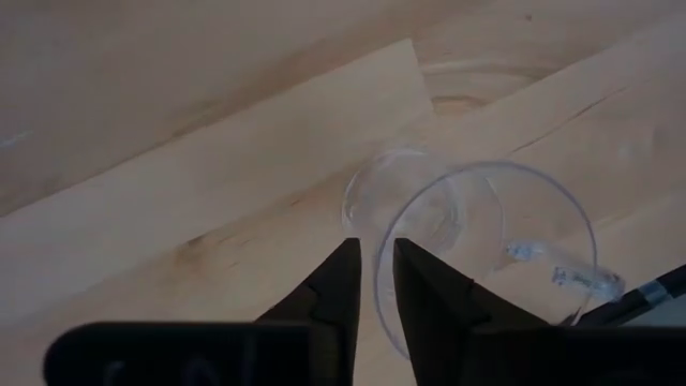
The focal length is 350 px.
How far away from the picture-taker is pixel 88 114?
0.496 feet

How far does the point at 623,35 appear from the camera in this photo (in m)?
0.18

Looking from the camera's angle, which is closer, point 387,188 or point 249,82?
point 249,82

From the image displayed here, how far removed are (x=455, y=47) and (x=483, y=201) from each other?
0.264 feet

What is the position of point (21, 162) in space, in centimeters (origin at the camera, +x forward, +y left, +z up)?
(15.2, 14.3, 1.5)

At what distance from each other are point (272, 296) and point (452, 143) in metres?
0.12

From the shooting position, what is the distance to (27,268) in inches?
6.39

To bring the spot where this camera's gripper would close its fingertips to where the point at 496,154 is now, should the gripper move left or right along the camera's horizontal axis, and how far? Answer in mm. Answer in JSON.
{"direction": "right", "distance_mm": 70}

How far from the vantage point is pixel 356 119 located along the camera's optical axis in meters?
0.17

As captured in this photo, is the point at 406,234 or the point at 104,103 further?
the point at 406,234

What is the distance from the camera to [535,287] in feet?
0.68

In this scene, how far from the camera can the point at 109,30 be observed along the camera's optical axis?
145 mm

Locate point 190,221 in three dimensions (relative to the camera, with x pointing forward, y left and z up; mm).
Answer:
(168, 76, -12)

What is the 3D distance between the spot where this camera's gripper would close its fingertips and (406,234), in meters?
0.08

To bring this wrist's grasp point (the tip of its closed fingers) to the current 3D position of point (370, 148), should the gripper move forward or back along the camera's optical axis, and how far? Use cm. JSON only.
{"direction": "forward", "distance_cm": 6.3}

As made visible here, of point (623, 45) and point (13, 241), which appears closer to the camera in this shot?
point (13, 241)

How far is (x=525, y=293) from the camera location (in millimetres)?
207

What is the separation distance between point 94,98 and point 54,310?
0.349ft

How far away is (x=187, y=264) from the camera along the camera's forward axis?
173 mm

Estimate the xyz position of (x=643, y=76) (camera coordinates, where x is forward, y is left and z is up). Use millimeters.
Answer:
(186, -161, 65)

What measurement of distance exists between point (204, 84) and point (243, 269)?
92mm

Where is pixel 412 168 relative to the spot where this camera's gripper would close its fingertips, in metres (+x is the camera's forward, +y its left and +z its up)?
(0.069, -0.024, 0.033)

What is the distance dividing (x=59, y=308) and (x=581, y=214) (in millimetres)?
283

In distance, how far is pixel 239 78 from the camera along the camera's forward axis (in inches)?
6.18

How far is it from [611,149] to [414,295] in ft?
0.59
